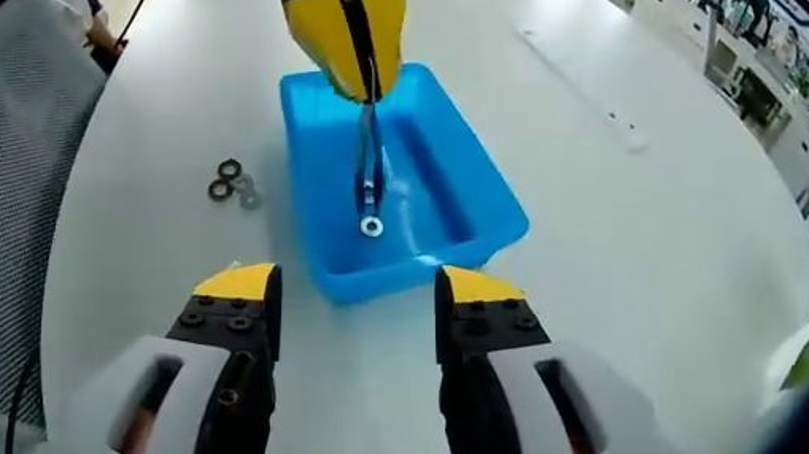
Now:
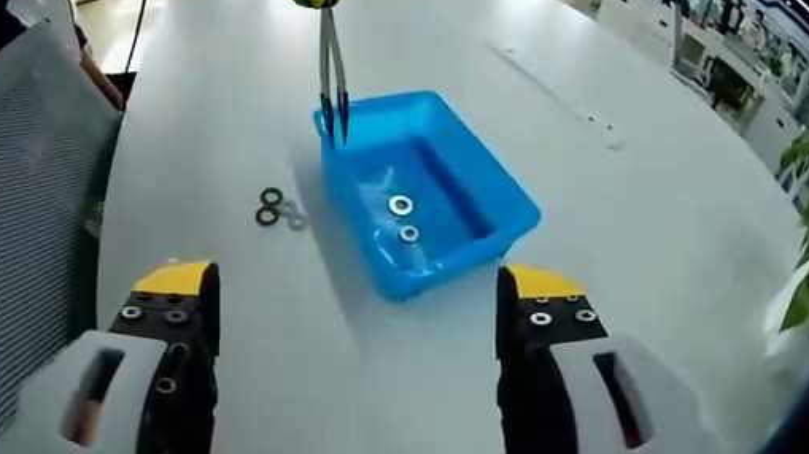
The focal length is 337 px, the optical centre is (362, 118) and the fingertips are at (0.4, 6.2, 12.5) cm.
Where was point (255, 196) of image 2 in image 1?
[212, 168]
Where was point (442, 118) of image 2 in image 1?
[433, 97]
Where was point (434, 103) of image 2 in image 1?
[425, 80]
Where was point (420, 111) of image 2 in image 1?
[409, 87]
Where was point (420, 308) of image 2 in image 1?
[370, 316]
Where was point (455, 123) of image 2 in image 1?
[446, 105]
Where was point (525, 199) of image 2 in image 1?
[514, 204]
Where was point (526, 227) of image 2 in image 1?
[512, 237]
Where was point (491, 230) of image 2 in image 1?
[472, 235]
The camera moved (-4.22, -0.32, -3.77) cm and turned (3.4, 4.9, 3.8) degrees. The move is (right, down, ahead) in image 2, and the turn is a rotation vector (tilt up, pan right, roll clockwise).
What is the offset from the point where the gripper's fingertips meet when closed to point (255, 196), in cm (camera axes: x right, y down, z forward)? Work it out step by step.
Same point in image 1: (212, 168)
Lens distortion: small
With the camera's turn undone = (212, 168) rotated by (-3.4, -4.9, -3.8) degrees = (179, 203)
Disparity in x = 179 − 255 = -76 px
Pixels from centre = 179 − 362 = -183 px
Depth = (focal length × move right − pixels from centre × move ahead) ÷ disparity = (337 × (-4.22) − (-183) × (-3.77)) ÷ (-76) = (-1422.14 − 689.91) ÷ (-76) = -2112.05 ÷ (-76) = 27.8 cm
Right of the camera ≈ -9.3 cm
Down from the camera ≈ 6.9 cm
From the fingertips = (right, down, depth) − fingertips = (-9.3, 6.9, 27.8) − (0.4, 6.2, 12.5) = (-9.7, 0.7, 15.3) cm
Between the fingers? no
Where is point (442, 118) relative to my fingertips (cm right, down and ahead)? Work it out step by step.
Same point in image 1: (433, 97)
Lens distortion: small
With the camera's turn undone = (433, 97) rotated by (-3.4, -4.9, -3.8) degrees = (402, 114)
Disparity in x = 402 − 442 = -40 px
Pixels from centre = 402 − 362 = 40 px
Depth = (focal length × move right − pixels from centre × move ahead) ÷ disparity = (337 × (-4.22) − 40 × (-3.77)) ÷ (-40) = (-1422.14 − (-150.8)) ÷ (-40) = -1271.34 ÷ (-40) = 31.8 cm
Right of the camera ≈ 7.7 cm
Down from the camera ≈ 0.0 cm
From the fingertips = (right, down, depth) − fingertips = (7.7, 0.0, 31.8) − (0.4, 6.2, 12.5) = (7.3, -6.2, 19.3) cm
Between the fingers? no
